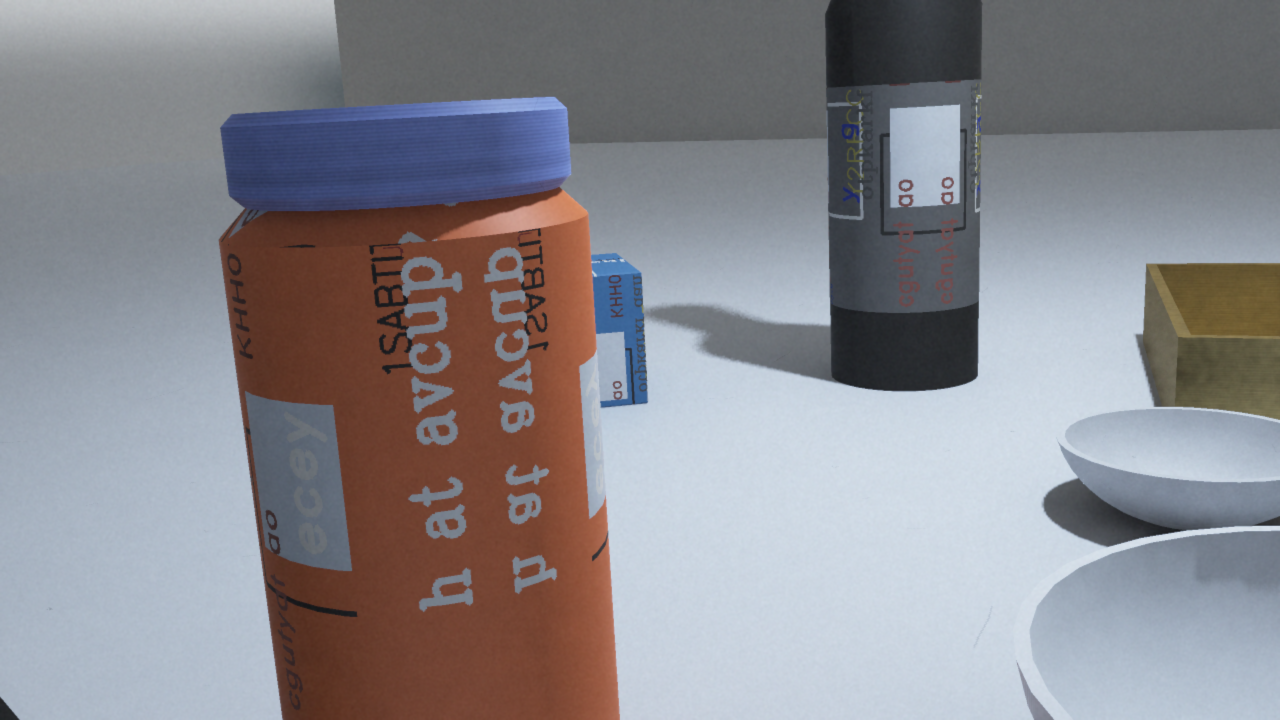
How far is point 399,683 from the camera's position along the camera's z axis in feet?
0.61

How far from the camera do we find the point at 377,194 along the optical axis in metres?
0.17

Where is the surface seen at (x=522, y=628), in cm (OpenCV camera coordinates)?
(-1.9, 4.4, 19.0)

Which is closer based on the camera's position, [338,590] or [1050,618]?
[338,590]

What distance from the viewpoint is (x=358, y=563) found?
183 mm

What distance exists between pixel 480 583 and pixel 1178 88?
10.162 feet

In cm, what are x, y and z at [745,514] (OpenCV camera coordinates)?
(3.8, 5.6, 42.3)

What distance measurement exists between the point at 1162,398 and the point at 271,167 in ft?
1.52

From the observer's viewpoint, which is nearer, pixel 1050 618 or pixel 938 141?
pixel 1050 618

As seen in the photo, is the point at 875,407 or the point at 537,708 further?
the point at 875,407

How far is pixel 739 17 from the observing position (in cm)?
372.8

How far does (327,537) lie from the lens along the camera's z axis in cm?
18.3

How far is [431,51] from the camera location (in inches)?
189.45

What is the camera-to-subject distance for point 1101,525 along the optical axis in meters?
0.39

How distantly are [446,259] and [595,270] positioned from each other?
40.8cm

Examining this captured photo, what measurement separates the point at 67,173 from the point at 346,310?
4458 mm

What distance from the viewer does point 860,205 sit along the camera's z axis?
22.44 inches

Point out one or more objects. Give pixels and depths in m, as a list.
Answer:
- bowl (1182, 455): 0.430 m
